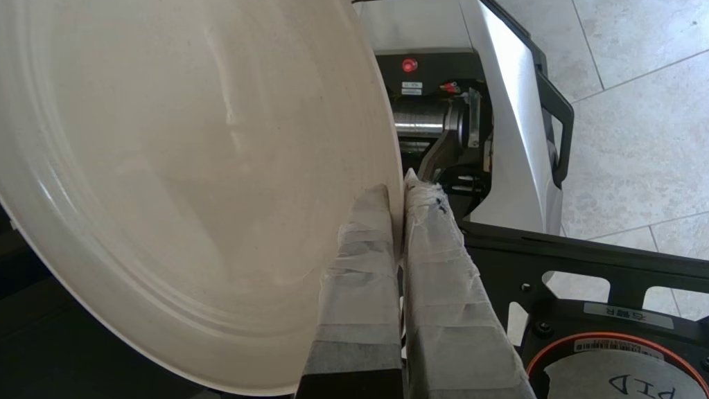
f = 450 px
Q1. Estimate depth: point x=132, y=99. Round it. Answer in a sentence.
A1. The estimated depth of point x=132, y=99 from the camera is 20 cm.

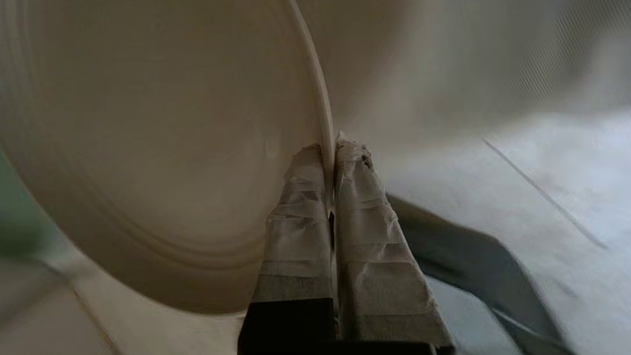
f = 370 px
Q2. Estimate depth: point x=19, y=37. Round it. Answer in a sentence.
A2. The estimated depth of point x=19, y=37 from the camera is 18 cm.

